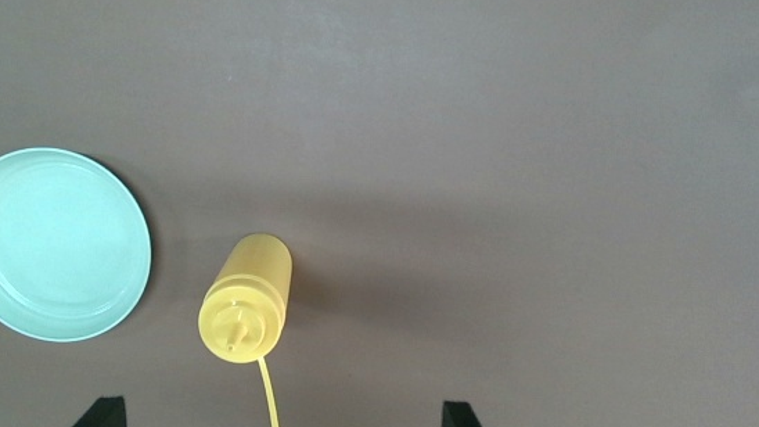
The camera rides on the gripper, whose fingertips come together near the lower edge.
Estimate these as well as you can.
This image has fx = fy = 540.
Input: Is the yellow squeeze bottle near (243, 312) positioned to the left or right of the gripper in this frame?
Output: Left, as far as I can tell.
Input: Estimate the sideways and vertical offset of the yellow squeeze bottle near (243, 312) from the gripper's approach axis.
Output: It's 4.6 centimetres to the left and 3.5 centimetres down in the gripper's frame.
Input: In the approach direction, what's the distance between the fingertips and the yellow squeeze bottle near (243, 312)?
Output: I'd say 22.1 centimetres.
